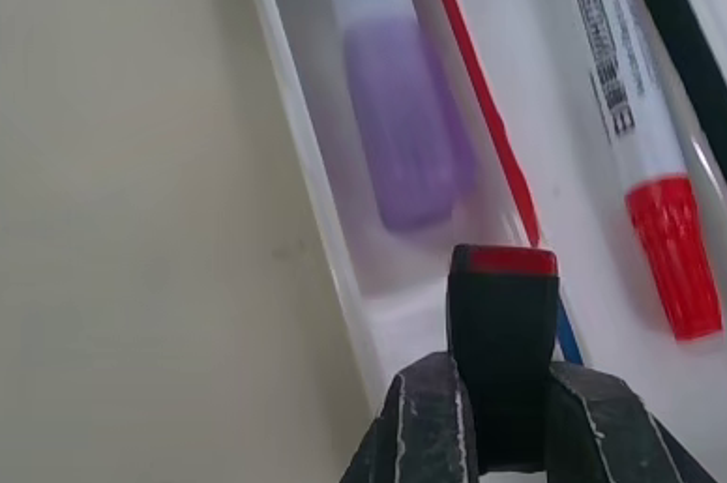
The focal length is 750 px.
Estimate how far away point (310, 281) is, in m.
0.148
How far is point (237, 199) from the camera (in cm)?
15.1
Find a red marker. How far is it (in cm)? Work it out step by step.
Position in the image: (611, 29)
Edges: (601, 100), (658, 84)
Apparent size = √((658 - 601)² + (100 - 84)²) = 59 px
True size ≈ 1.2 cm
Depth = focal length · true size / apparent size = 750 · 1.2 / 59 = 15.3 cm
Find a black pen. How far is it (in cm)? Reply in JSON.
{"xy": [705, 58], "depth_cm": 15.2}
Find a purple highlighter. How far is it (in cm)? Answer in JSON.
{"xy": [392, 96], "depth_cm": 13.8}
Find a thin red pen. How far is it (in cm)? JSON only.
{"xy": [461, 38], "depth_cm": 15.4}
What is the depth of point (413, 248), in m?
0.149
